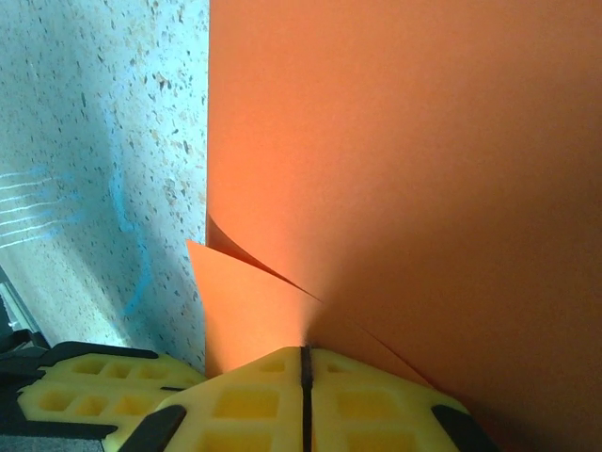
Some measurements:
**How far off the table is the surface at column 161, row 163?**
about 0.000 m

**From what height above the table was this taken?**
about 0.057 m

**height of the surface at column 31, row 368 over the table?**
about 0.045 m

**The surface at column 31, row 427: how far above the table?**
about 0.052 m

